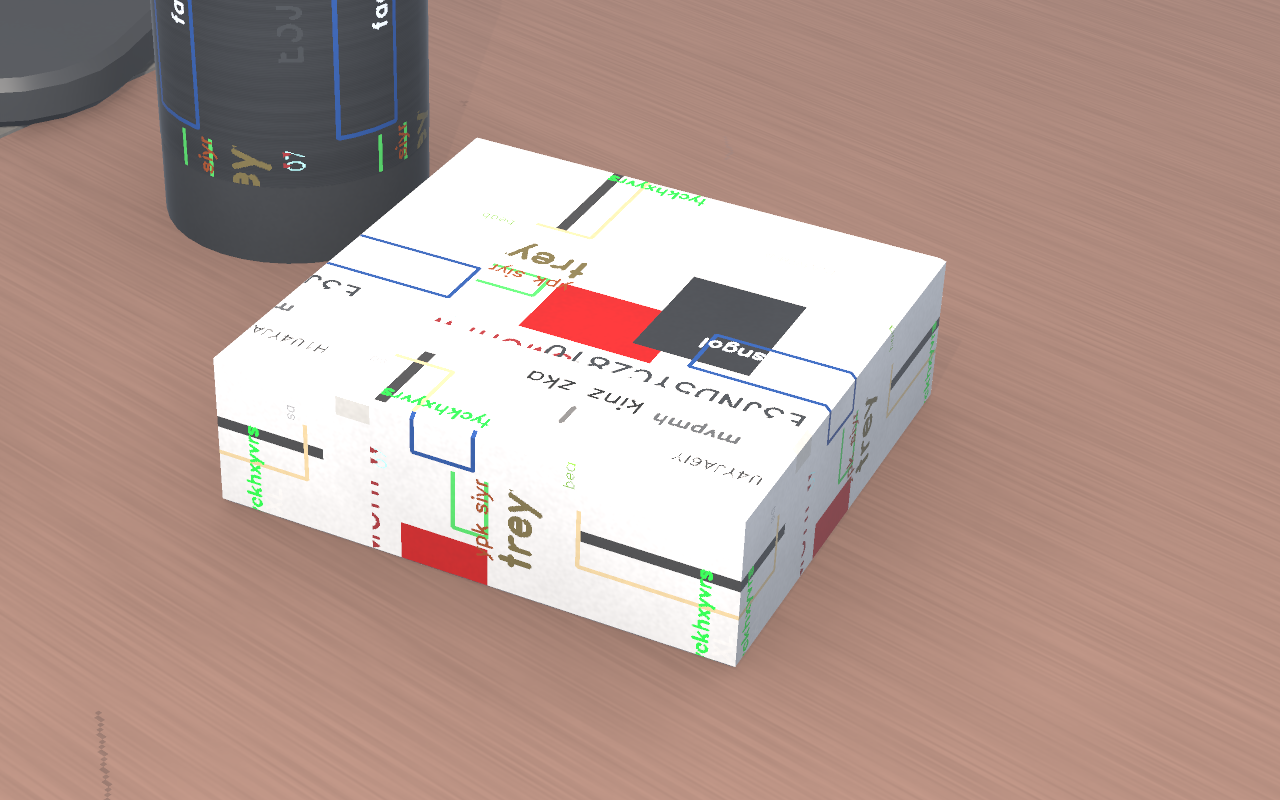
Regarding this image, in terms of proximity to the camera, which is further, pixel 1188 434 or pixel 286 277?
pixel 286 277

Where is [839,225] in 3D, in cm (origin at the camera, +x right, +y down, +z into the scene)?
(3.6, -3.1, 45.5)

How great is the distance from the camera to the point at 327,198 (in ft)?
1.415

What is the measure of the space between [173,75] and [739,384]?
0.411 ft

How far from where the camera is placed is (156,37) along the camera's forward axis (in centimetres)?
42.9

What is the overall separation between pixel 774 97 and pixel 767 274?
4.62 inches

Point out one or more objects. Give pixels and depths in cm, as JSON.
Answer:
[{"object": "box", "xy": [585, 392], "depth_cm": 35.8}]

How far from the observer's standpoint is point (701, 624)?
0.347 m

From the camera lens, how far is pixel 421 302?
14.84 inches

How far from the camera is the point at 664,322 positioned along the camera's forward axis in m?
0.375

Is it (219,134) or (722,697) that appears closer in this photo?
(722,697)

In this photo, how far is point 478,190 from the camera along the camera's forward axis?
40.7 cm

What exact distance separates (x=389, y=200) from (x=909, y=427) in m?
0.102

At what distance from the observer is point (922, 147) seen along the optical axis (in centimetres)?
48.2

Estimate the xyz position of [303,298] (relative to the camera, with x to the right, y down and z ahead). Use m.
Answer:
(-0.050, -0.015, 0.377)

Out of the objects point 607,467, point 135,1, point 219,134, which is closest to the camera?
point 607,467

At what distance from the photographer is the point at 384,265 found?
38.6 cm

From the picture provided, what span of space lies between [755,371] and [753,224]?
0.142ft
